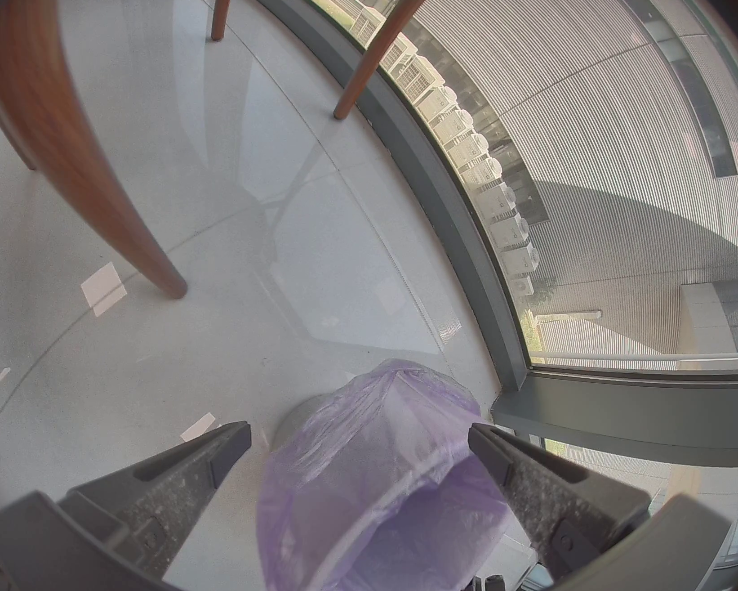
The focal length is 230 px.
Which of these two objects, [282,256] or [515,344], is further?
[515,344]

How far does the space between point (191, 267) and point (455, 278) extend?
48.4cm

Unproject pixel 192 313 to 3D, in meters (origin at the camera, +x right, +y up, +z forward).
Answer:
(-0.223, -0.019, 0.250)

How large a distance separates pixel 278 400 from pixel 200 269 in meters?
0.207

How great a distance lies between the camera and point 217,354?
25.9 cm

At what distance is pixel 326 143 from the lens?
1.245 feet

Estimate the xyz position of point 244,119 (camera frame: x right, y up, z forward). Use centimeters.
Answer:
(-19.8, 29.7, 30.8)

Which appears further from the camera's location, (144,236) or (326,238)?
(326,238)

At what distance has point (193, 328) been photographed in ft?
0.814

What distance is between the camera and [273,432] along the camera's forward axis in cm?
28.0

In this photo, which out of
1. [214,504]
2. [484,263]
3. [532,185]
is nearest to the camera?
[214,504]

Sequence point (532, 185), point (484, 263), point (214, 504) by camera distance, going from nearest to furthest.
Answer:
point (214, 504)
point (532, 185)
point (484, 263)

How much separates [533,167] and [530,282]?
24.2 centimetres

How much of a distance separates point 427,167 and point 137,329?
54.3 cm

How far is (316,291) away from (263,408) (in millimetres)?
183

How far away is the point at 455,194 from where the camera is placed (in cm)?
46.5

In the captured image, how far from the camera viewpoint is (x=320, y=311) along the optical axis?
0.340m

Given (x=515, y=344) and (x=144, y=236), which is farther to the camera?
(x=515, y=344)

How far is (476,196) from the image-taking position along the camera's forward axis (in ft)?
1.524

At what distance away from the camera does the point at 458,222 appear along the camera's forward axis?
1.491ft

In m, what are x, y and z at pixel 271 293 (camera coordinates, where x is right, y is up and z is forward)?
(-0.134, 0.004, 0.307)

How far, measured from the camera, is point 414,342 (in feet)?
1.396

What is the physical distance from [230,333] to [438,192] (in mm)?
434
